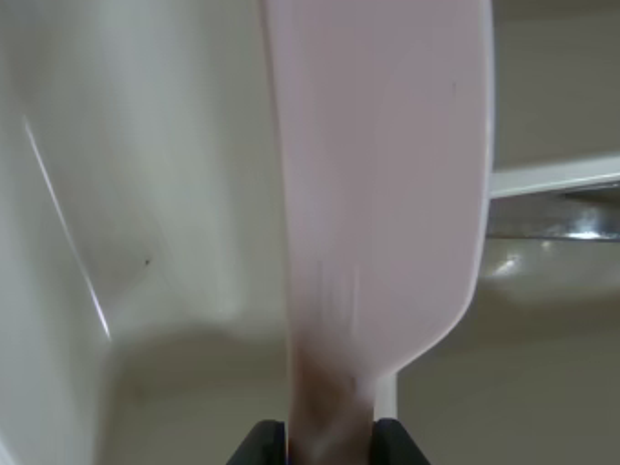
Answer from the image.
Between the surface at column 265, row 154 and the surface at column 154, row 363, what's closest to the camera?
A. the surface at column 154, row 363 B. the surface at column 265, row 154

B. the surface at column 265, row 154

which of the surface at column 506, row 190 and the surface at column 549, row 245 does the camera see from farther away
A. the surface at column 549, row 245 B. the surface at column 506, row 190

A. the surface at column 549, row 245

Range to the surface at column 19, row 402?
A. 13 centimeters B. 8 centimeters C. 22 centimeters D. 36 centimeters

A. 13 centimeters

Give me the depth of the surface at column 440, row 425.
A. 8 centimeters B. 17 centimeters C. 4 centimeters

B. 17 centimeters

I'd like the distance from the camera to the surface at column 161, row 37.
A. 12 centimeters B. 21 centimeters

A. 12 centimeters

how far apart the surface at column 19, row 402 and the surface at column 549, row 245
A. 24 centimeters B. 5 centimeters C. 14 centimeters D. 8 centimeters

C. 14 centimeters

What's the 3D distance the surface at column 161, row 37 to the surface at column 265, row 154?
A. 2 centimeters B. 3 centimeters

B. 3 centimeters

